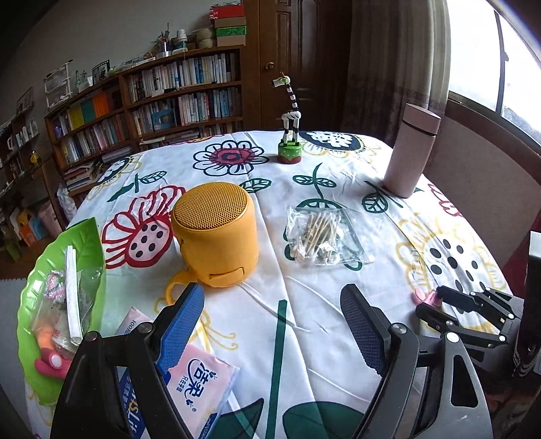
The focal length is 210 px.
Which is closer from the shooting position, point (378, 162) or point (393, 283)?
point (393, 283)

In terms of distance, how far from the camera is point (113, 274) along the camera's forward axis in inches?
7.68

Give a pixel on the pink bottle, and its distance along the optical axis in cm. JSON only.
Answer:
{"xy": [411, 152], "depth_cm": 25.6}

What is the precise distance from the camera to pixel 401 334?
0.064 meters

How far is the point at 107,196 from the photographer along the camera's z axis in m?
0.313

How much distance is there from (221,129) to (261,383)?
1456mm

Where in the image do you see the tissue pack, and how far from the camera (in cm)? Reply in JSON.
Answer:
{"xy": [192, 388], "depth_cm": 9.1}

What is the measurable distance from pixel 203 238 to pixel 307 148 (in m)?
0.356

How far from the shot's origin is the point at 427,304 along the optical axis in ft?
0.520

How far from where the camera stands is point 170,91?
3.318ft

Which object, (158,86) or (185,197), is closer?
(185,197)

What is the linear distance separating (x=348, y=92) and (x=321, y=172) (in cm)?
136.2

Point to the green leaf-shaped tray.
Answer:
(89, 233)

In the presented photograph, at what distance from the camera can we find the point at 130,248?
22.5 centimetres

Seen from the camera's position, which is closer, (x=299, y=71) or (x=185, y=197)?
(x=185, y=197)

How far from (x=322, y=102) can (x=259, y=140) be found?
1377 mm

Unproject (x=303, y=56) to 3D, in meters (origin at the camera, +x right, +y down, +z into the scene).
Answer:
(0.240, -1.304, 1.162)

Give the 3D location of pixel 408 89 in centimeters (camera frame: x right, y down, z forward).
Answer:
(80.9, -82.4, 81.5)

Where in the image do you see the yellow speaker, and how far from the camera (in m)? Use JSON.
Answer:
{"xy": [216, 236], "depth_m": 0.142}

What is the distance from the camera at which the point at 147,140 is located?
1146mm

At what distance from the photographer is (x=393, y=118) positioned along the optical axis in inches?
40.65
